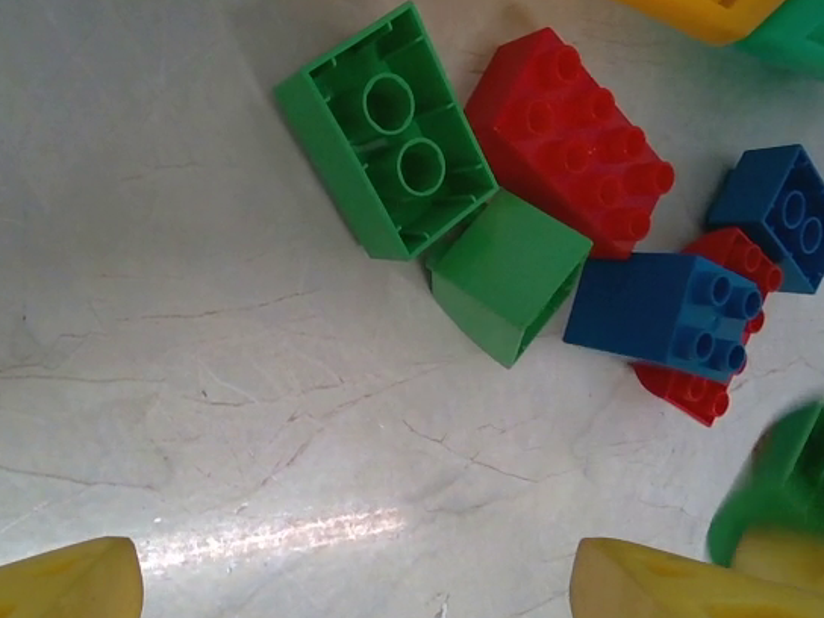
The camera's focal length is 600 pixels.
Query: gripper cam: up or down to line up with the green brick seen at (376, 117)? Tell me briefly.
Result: Up.
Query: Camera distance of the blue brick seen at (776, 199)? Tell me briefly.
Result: 20.5 centimeters.
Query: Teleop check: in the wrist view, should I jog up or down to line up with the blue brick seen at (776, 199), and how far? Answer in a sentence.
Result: I'd say 2.8 centimeters up.
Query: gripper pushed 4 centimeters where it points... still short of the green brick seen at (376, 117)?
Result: Yes
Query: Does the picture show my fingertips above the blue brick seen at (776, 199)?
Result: No.
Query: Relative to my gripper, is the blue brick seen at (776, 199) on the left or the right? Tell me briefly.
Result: Right, no doubt.
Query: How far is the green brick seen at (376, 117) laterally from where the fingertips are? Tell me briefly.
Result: Estimate: 0.5 centimeters right.
